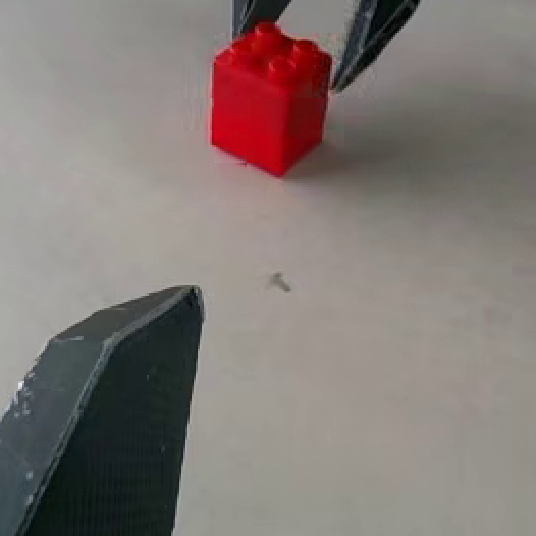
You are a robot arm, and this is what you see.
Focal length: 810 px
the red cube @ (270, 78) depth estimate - 26.4 cm
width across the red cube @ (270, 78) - 3.9 cm
